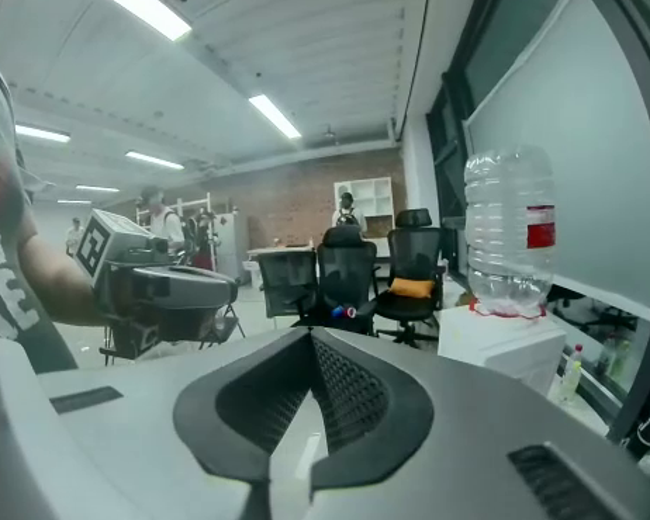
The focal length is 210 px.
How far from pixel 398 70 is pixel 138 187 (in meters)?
5.774

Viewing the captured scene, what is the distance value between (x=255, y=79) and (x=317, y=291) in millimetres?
2411

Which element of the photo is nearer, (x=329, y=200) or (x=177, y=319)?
(x=177, y=319)

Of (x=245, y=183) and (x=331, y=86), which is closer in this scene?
(x=331, y=86)

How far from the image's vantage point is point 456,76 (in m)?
1.440

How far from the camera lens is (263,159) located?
3.905m

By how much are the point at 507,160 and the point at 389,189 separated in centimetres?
352.5

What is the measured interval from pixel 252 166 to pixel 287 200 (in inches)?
42.75

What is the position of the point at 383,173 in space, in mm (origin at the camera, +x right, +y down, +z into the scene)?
(1119, -1605, 3715)

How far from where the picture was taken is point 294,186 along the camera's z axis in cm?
406.3

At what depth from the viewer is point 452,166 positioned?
2.199 m

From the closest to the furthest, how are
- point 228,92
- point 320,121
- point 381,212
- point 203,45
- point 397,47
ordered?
point 203,45, point 397,47, point 228,92, point 320,121, point 381,212

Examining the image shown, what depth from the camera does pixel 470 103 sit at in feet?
4.795

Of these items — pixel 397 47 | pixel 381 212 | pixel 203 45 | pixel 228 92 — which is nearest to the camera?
pixel 203 45

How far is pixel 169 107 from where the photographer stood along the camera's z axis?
194.3 centimetres

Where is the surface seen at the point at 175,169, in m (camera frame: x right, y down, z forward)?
(-3.313, -1.888, 3.782)

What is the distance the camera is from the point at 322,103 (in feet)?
8.177

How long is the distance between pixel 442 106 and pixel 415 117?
0.443 meters

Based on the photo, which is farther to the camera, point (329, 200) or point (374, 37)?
point (329, 200)

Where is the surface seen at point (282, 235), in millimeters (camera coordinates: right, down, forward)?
(-880, -492, 4282)

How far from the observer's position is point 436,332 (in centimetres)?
200.0

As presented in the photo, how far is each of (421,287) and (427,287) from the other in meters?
0.048

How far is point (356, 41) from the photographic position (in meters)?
1.383
